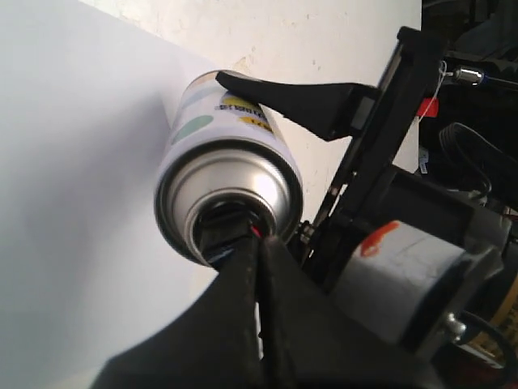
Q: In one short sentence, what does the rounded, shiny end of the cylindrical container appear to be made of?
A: It appears to be made of metal.
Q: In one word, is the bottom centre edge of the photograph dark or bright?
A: Dark.
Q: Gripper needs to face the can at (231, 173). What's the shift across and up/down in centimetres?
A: Left 1.1 cm and up 2.4 cm.
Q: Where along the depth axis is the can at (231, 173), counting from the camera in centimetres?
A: 13.8 cm.
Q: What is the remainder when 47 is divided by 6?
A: The remainder is 5.
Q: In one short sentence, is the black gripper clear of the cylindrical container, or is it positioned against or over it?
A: The gripper is positioned against or over the container.
